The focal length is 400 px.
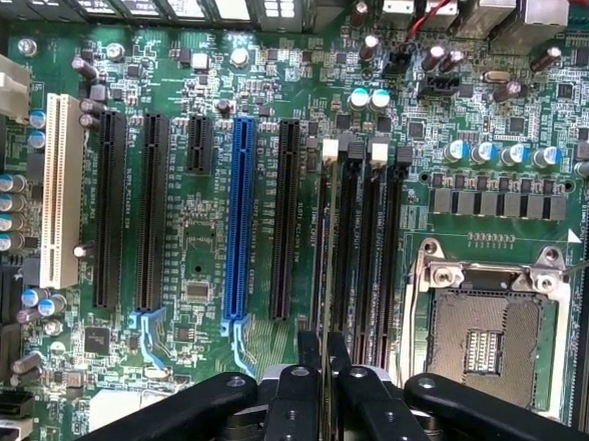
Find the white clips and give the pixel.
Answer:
(331, 148)

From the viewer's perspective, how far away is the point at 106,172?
178 mm

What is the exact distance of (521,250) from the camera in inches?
7.17

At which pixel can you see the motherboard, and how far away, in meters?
(195, 244), 0.185 meters

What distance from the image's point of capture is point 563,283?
180mm

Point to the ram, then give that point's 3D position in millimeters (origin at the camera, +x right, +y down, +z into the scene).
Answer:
[326, 278], at (14, 26, 178)

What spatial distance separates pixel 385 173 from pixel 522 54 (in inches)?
3.28

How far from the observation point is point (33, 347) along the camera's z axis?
0.185 metres

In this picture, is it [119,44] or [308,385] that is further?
[119,44]

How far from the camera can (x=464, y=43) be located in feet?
0.599

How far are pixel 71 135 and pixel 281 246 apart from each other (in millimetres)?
106

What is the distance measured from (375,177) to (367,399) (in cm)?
10.3

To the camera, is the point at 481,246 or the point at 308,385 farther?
the point at 481,246

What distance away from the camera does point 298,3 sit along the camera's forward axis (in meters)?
0.160

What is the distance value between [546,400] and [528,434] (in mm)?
129

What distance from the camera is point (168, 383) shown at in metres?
0.185

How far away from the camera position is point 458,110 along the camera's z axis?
183 millimetres

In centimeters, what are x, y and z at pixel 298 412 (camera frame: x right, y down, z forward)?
(0.1, 4.3, 8.6)

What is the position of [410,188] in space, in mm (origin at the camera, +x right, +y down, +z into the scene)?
(53, -15, 183)
